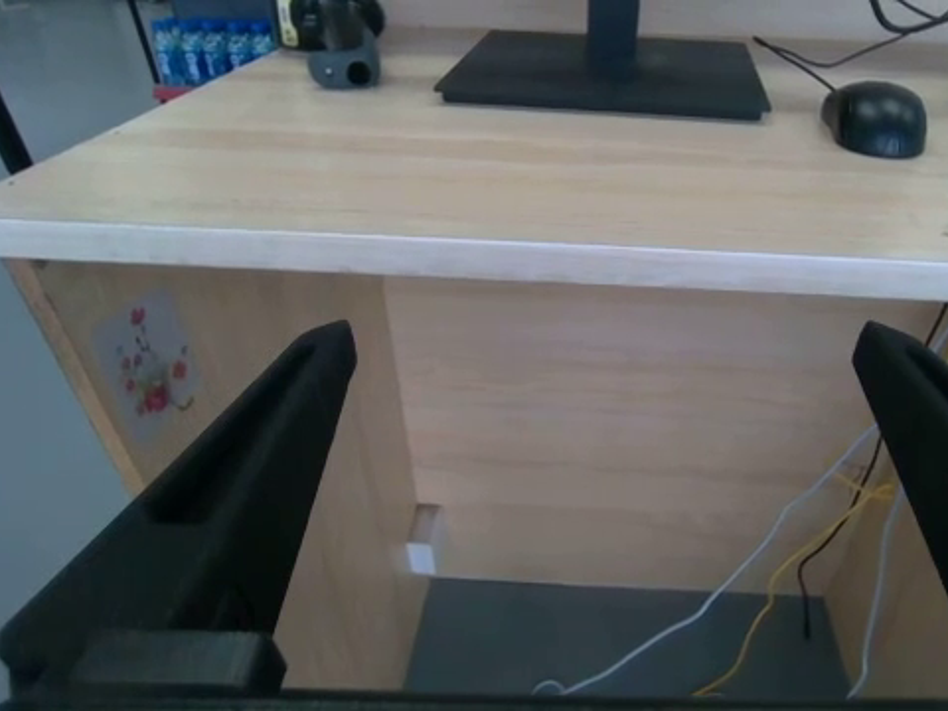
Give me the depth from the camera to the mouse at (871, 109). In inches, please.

14.9 inches

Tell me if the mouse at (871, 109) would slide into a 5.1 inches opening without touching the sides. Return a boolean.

true

